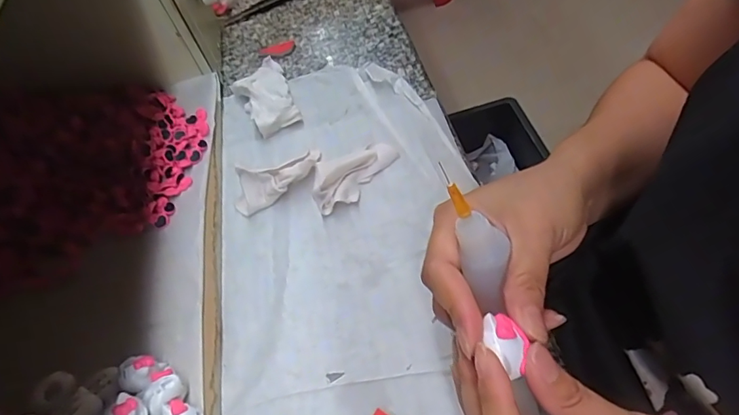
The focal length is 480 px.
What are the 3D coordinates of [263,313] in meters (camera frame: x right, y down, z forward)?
(-0.073, 0.073, 0.331)

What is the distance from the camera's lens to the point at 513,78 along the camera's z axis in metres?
1.77

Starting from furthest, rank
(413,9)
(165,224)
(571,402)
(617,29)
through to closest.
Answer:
(413,9), (617,29), (165,224), (571,402)

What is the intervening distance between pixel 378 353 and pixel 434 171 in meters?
0.15

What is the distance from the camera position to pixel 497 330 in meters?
0.20

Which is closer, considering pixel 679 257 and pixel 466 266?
pixel 466 266

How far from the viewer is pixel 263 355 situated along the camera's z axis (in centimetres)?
31.4

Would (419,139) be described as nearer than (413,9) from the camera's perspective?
Yes

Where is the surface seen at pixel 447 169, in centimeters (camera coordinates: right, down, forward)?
(6.3, -3.0, 38.6)

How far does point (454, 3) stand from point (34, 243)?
2124mm

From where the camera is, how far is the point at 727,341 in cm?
23.3

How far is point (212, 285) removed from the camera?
1.102 feet

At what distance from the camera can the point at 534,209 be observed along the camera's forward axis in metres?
0.23

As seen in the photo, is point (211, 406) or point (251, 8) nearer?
point (211, 406)

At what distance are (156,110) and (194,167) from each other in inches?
3.22

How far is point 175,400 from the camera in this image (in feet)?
0.91

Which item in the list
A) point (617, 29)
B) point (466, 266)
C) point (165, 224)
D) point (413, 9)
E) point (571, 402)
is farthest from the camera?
point (413, 9)

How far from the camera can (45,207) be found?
1.254 ft

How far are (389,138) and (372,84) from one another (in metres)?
0.08

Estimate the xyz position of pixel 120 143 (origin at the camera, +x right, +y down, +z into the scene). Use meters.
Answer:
(-0.207, -0.053, 0.400)

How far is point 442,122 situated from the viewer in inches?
16.33

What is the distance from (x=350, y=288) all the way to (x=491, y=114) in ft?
3.58

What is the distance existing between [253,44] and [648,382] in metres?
0.48
